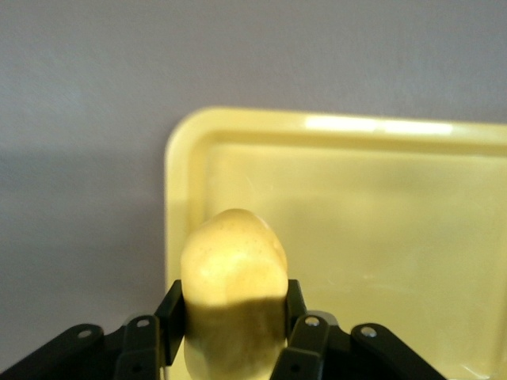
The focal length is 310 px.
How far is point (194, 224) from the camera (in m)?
0.23
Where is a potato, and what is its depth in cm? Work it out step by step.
Position in the image: (233, 273)
Edge pixels: (183, 294), (286, 294)
Apparent span = 286 - 183 = 103 px
True span: about 4.5 cm
Depth = focal length * true span / apparent span = 310 * 4.5 / 103 = 13.5 cm
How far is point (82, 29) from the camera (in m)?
0.20
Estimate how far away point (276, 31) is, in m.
0.21
